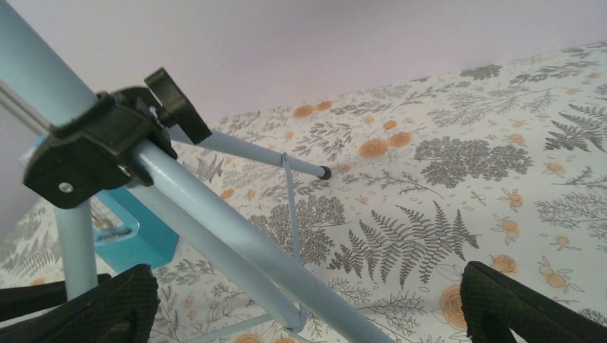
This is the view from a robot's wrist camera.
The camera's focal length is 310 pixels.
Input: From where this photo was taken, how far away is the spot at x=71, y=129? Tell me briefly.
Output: From the lens, the spot at x=71, y=129 is about 0.108 m away.
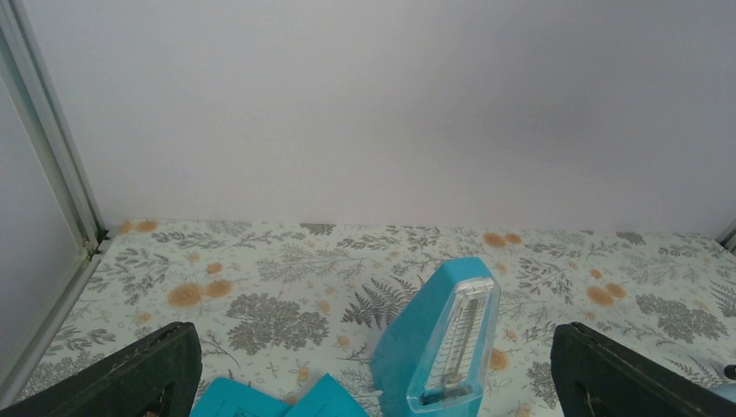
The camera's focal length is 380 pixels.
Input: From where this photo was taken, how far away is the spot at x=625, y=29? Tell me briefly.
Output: From the lens, the spot at x=625, y=29 is about 0.496 m away.
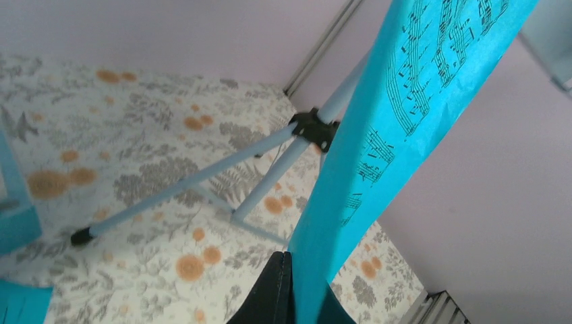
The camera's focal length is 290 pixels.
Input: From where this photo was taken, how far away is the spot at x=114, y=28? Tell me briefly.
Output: From the lens, the spot at x=114, y=28 is about 0.530 m away.
